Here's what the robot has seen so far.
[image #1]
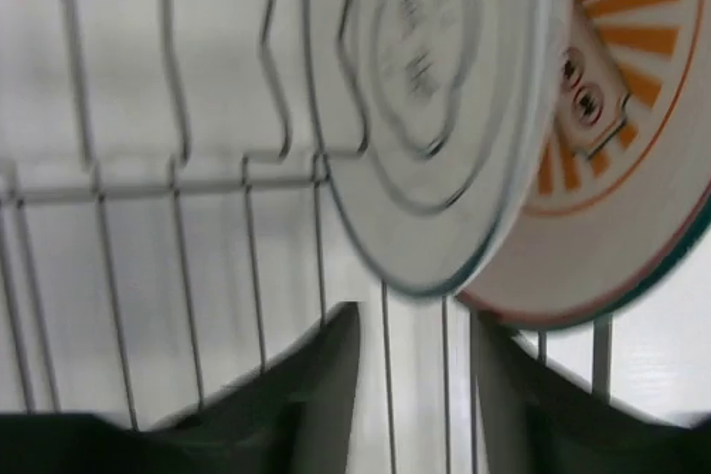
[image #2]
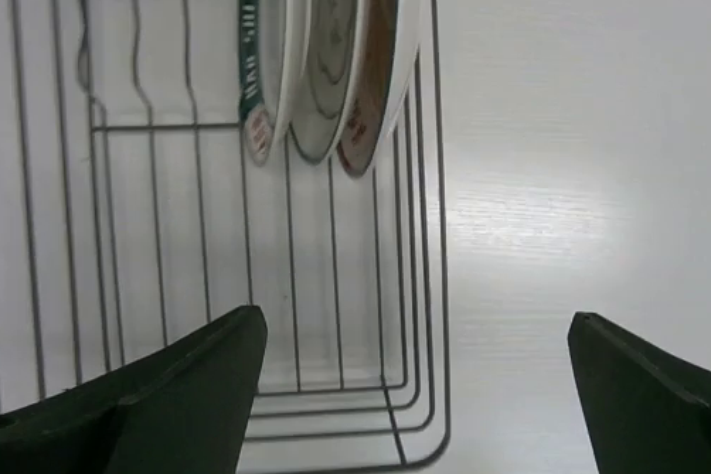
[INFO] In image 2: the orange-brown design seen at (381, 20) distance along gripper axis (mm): 144
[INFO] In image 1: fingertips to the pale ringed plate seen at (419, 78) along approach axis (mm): 76
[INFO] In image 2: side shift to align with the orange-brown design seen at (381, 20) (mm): 13 to the left
